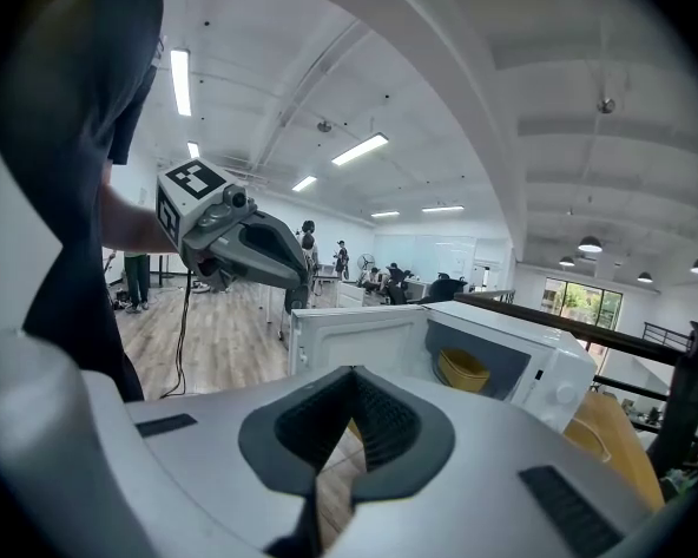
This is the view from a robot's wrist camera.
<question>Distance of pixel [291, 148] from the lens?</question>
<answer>355.5 cm.</answer>
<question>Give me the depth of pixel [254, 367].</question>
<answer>163.8 cm.</answer>
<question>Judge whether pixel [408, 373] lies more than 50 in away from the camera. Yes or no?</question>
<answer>No.</answer>
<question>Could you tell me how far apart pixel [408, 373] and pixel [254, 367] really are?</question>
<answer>174.6 cm.</answer>
